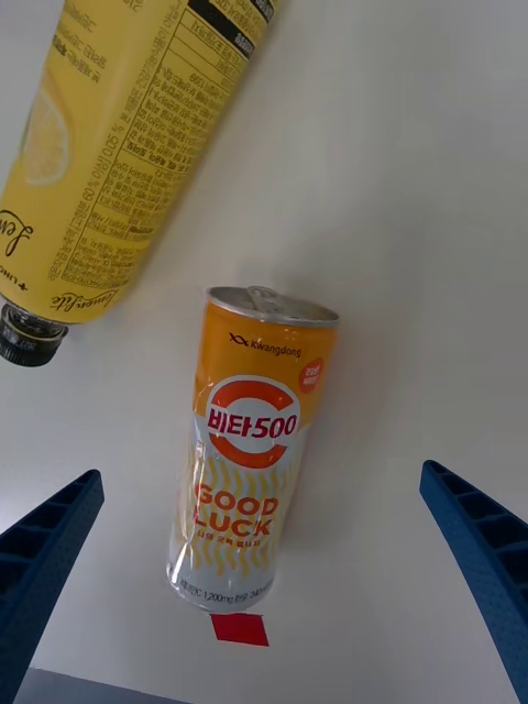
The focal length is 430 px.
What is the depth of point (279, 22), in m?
0.17
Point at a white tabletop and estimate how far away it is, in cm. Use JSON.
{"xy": [418, 220], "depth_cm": 16.4}
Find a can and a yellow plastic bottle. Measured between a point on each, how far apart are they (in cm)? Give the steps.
Can: at (251, 446), depth: about 15.6 cm
Yellow plastic bottle: at (121, 143), depth: about 15.4 cm
Difference across the image: about 11.9 cm
Depth difference = 15.6 - 15.4 = 0.2 cm
Distance = sqrt(difference across the image^2 + depth difference^2) = sqrt(11.9^2 + 0.2^2) = 11.9 cm
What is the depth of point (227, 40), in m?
0.15
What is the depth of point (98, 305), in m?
0.20
